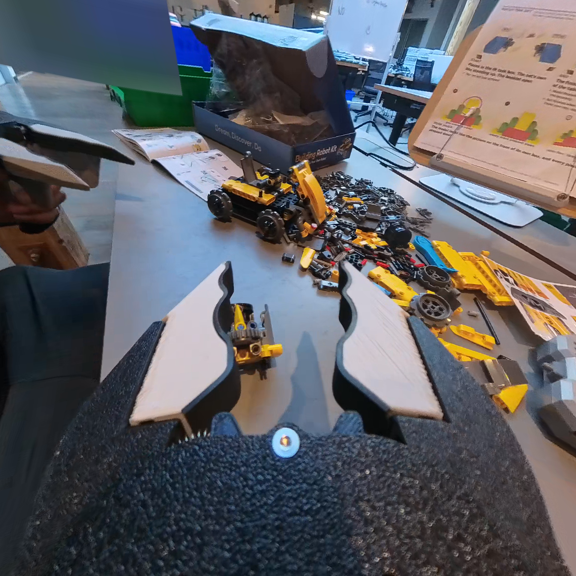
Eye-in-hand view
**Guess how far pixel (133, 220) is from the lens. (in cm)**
31.2

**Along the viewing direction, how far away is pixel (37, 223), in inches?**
12.0

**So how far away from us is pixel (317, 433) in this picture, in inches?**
6.5

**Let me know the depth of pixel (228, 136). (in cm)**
53.4

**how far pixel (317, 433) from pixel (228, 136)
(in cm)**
58.9

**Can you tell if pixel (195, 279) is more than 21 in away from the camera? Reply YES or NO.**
NO

